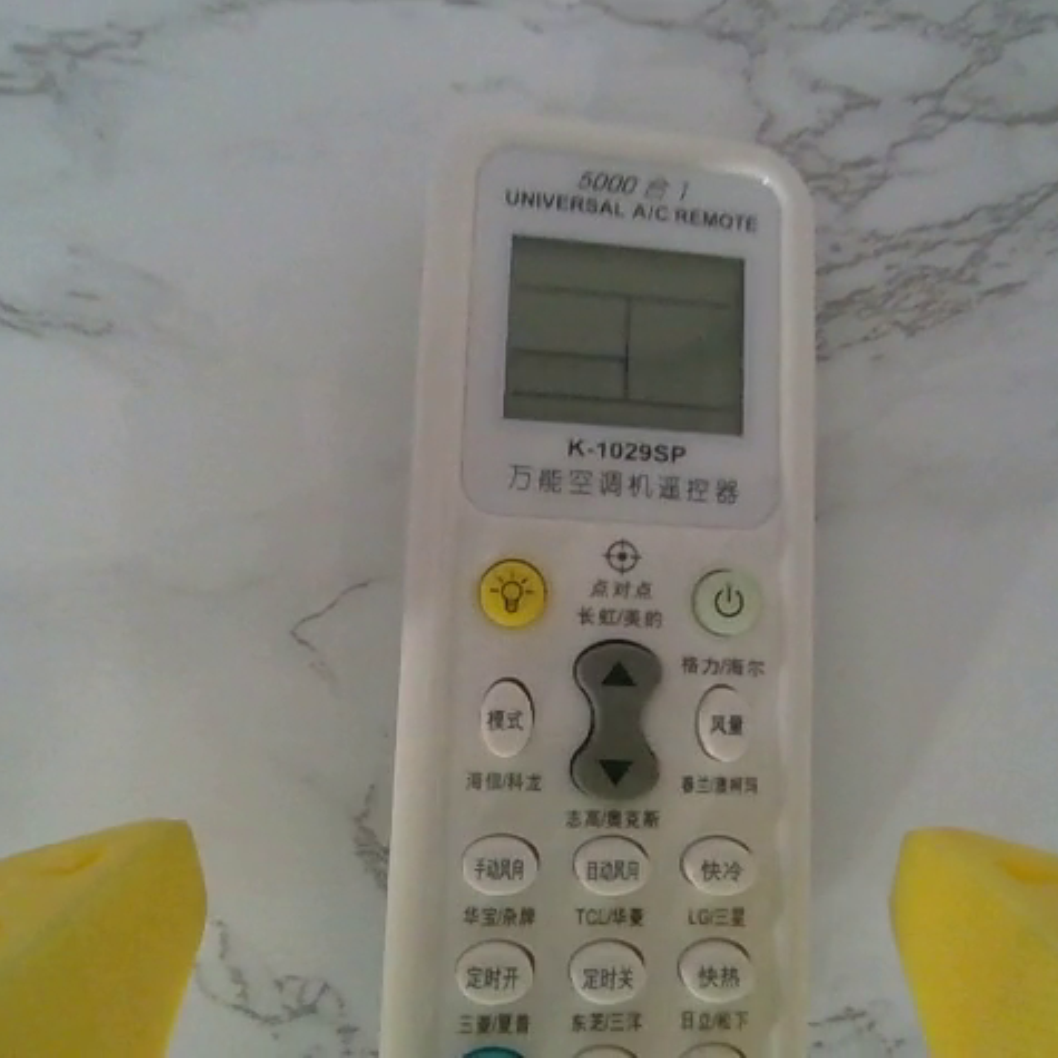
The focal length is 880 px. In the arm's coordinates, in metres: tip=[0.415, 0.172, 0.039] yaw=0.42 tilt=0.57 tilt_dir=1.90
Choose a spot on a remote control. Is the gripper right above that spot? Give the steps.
Remote control: pixel (600, 825)
Going straight down, the gripper lands at: (546, 857)
Gap right in the picture ≈ 0.006 m
Gap up in the picture ≈ 0.003 m
Picture right, in the arm's axes = (cos(yaw), sin(yaw)) = (cos(0.42), sin(0.42)) = (0.913, 0.408)
Picture up, in the arm's axes = (-sin(yaw), cos(yaw)) = (-0.408, 0.913)
Move = gap right · picture right + gap up · picture up = 0.006 · (0.913, 0.408) + 0.003 · (-0.408, 0.913) = (0.004, 0.005) m
Target = tip + move = (0.415, 0.172) + (0.004, 0.005) = (0.419, 0.177) m
Distance to move = √(0.004² + 0.005²) = 0.006 m
Lined up (within 0.02 m)? 0.006 < 0.02, so yes
